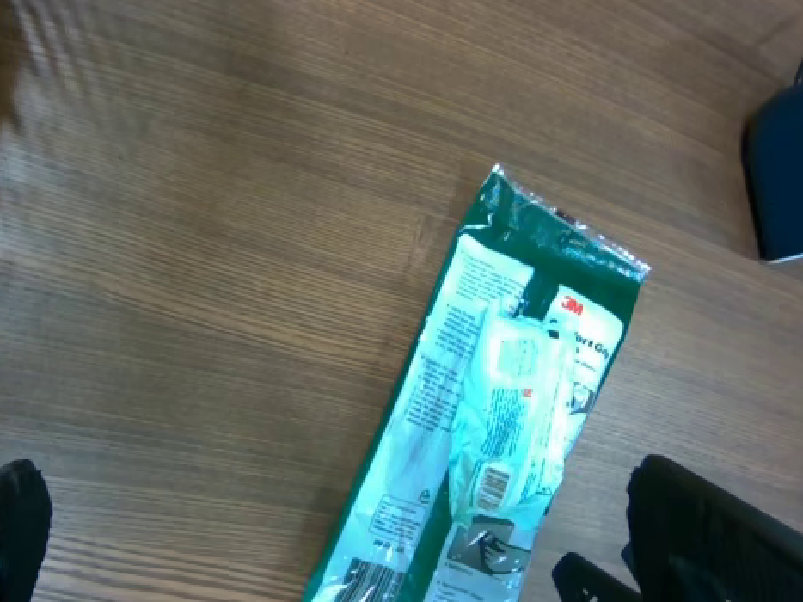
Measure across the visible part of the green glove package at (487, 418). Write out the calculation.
Real size ≈ 11.0 cm
Edges: (399, 382), (569, 453)
Apparent size = √((569 − 399)² + (453 − 382)²) = 184 px
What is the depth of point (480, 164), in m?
0.343
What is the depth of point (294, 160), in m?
0.313
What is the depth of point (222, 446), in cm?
30.2
